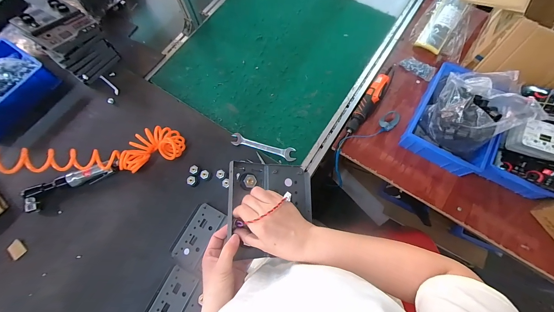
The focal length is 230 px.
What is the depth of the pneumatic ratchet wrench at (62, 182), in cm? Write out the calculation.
Edge pixels: (23, 203), (118, 168)
Real span across the line of sight ≈ 28.4 cm
Apparent span = √((118 - 23)² + (203 - 168)²) = 101 px
Distance = focal length · real span / apparent span = 230 · 28.4 / 101 = 64.7 cm
